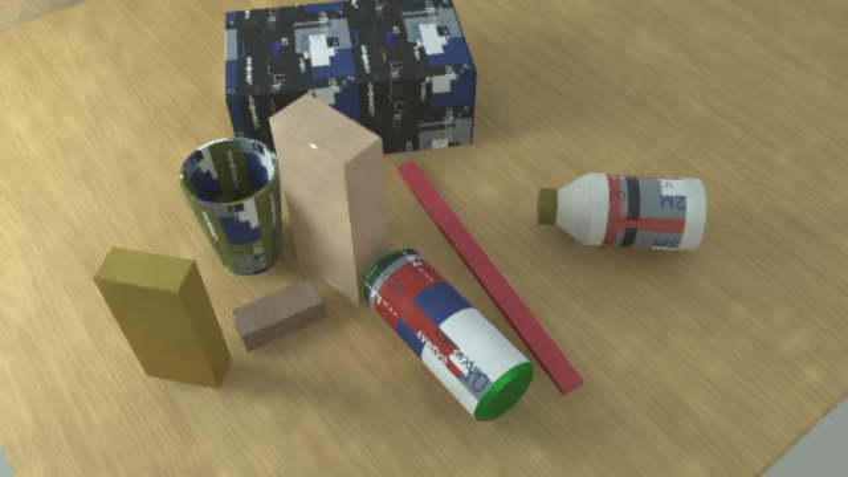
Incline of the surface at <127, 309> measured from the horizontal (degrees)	90°
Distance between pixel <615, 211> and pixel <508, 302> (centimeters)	10.9 centimeters
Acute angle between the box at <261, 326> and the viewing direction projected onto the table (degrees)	61°
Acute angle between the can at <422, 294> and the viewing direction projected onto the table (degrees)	39°
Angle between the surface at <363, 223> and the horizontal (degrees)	90°
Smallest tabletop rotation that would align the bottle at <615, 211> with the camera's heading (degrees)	85°
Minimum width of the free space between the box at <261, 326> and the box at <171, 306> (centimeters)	1.2 centimeters
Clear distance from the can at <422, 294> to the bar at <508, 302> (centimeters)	2.2 centimeters
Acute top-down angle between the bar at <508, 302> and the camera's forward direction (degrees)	29°
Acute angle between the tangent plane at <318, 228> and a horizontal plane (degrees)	90°
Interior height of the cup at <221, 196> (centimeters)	8.6 centimeters
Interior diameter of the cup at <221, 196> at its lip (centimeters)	6.6 centimeters
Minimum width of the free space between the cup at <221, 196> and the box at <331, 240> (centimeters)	0.6 centimeters
